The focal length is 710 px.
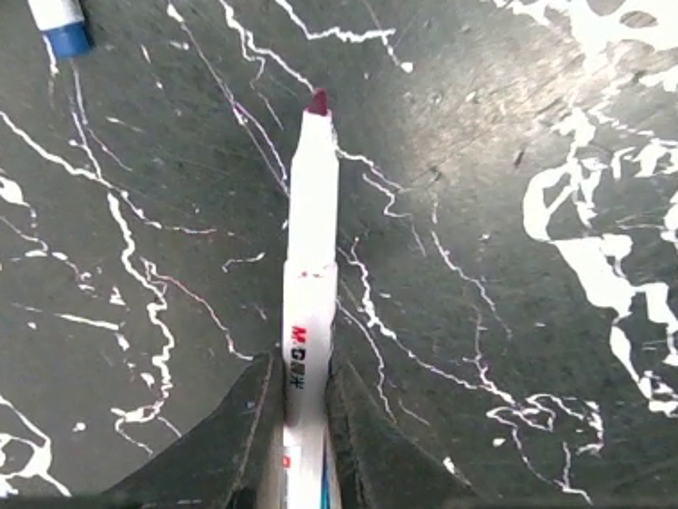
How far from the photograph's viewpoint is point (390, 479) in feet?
0.27

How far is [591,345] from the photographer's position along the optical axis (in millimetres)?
211

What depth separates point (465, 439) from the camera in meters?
0.23

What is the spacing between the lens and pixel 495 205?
193 mm

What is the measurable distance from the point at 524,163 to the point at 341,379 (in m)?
0.09

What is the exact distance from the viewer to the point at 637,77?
178 millimetres

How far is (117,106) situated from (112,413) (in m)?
0.10

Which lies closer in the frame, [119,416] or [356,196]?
[356,196]

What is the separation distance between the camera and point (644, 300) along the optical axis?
204 millimetres

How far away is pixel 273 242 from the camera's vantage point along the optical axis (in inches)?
7.81

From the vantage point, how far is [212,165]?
189mm

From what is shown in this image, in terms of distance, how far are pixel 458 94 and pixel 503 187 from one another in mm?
28

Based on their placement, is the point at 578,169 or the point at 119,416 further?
the point at 119,416

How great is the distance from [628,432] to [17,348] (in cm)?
19.5

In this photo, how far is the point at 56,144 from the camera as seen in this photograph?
18.7 cm

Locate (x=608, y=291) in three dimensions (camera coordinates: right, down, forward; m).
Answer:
(0.077, 0.011, 0.203)

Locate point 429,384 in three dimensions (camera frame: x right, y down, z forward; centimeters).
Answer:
(2.8, 4.0, 21.7)

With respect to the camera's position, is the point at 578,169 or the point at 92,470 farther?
the point at 92,470

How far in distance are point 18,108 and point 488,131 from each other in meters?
0.12

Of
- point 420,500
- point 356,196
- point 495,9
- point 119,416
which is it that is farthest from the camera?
point 119,416

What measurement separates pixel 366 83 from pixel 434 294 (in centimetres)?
6.4

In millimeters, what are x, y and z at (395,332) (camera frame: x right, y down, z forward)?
(17, 23, 210)

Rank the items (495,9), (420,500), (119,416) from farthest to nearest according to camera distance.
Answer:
(119,416), (495,9), (420,500)
